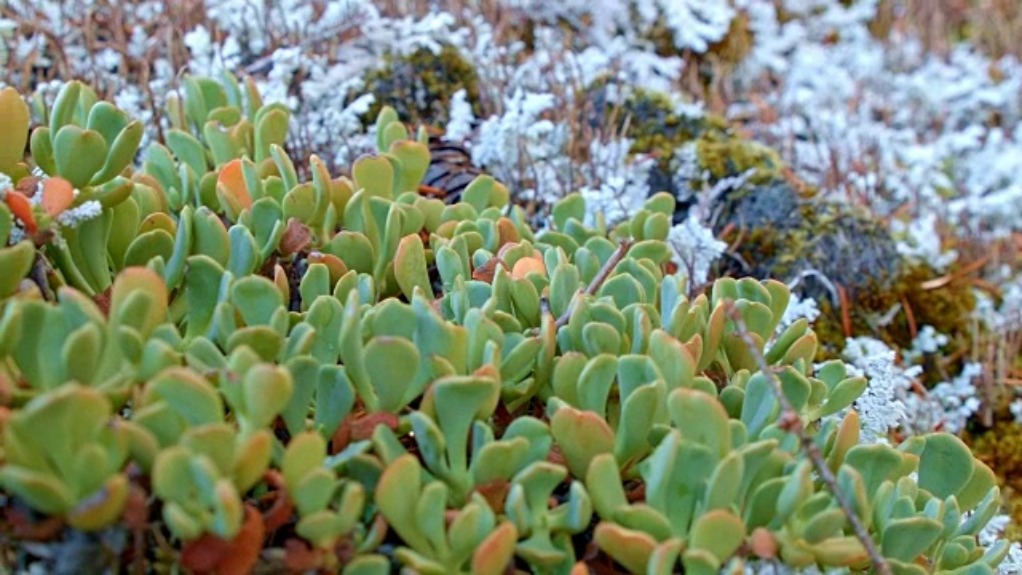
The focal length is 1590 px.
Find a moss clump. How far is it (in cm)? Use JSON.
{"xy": [676, 134], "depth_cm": 69.3}
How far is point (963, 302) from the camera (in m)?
0.668
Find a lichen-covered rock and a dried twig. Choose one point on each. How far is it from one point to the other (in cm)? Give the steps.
Lichen-covered rock: at (422, 85), depth ≈ 68.8 cm
Dried twig: at (598, 280), depth ≈ 47.4 cm
Gap in the image plane ≈ 10.7 cm
Depth gap = 68.8 - 47.4 = 21.4 cm
Distance = √(gap in the image plane² + depth gap²) = √(10.7² + 21.4²) = 23.9 cm
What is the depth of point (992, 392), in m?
0.622
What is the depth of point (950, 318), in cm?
65.8
